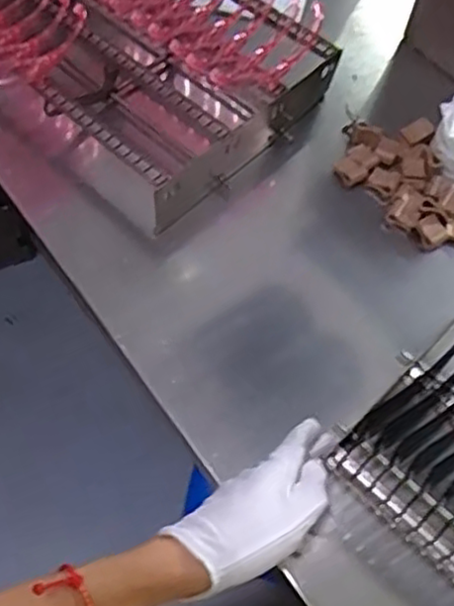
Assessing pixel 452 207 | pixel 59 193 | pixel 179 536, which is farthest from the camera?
pixel 59 193

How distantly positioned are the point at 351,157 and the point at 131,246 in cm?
74.9

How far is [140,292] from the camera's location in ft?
4.698

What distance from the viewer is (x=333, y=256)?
119.4cm

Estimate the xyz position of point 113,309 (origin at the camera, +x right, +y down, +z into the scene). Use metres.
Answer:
(-0.243, 0.014, 1.473)

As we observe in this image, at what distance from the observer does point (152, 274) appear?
4.576 feet

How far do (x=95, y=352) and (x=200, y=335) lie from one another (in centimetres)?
28.5

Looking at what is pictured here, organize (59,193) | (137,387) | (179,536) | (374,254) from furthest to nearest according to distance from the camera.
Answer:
(137,387), (374,254), (59,193), (179,536)

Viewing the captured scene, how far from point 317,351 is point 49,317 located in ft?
1.937

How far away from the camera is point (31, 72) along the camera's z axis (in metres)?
0.611

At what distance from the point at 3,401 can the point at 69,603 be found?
1.193m

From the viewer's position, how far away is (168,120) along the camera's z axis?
2.515 ft

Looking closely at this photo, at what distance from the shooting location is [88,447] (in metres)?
1.498

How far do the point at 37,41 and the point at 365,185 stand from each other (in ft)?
1.087

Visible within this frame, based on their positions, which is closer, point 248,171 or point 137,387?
point 248,171

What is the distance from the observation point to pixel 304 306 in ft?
4.124

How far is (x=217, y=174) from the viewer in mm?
640

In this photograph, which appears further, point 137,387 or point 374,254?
point 137,387

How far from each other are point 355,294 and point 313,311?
0.082 meters

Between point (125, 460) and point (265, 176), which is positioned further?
point (125, 460)

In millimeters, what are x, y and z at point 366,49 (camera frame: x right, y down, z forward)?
(288, -528, 1490)

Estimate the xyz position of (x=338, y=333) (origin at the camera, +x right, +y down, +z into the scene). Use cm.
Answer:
(19.7, 5.4, 125.9)

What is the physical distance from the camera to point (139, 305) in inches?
57.17
